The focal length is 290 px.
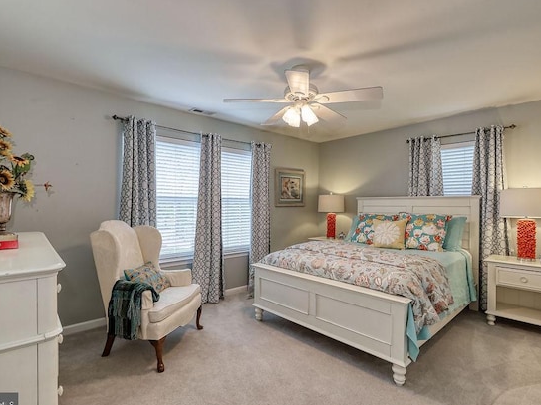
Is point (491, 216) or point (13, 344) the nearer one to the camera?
point (13, 344)

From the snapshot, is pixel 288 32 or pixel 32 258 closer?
pixel 32 258

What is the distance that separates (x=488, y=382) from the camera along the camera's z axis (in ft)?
7.28

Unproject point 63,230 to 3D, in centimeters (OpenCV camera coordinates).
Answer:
(-206, 28, 291)

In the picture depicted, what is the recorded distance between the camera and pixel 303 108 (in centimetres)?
262

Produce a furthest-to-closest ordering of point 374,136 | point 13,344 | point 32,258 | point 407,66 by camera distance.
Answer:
point 374,136 → point 407,66 → point 32,258 → point 13,344

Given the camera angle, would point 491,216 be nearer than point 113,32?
No

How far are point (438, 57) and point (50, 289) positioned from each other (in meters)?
2.99

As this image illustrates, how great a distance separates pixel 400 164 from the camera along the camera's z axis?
4.55 m

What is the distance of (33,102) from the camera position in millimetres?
2755

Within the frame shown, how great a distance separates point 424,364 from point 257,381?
1.41 m

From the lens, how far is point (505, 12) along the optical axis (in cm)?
183

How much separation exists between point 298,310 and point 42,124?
3.07 meters

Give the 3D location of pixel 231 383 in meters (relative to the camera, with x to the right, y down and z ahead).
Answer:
(-0.29, 1.35, 2.20)

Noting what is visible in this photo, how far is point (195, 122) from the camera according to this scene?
12.9ft

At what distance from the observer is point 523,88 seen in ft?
9.89

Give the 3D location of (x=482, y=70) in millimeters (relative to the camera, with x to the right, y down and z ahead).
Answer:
(1876, -1172, 2623)

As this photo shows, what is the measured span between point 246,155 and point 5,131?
2.89m

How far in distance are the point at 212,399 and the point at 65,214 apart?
2252 millimetres

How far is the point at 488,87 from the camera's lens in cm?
299

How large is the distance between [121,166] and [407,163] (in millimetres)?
3922

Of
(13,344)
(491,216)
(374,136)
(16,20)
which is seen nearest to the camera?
(13,344)

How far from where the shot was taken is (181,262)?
3.82 m
